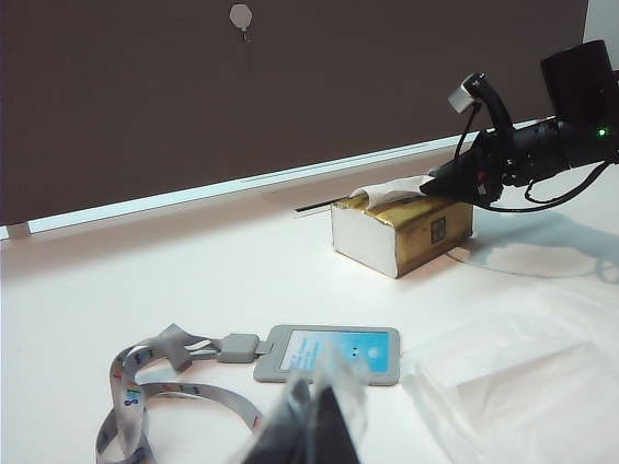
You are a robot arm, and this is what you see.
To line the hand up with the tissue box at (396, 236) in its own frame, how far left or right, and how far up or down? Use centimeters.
4.1 centimeters right, 18.8 centimeters down.
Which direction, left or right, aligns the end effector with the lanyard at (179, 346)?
Left.
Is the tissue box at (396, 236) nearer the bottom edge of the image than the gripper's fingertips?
No.
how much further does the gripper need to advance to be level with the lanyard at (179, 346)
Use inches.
8.3 inches.
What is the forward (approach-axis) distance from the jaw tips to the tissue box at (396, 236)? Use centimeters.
34.8 centimeters.
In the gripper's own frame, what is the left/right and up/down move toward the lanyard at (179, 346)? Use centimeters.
12.9 centimeters left, 19.7 centimeters down.
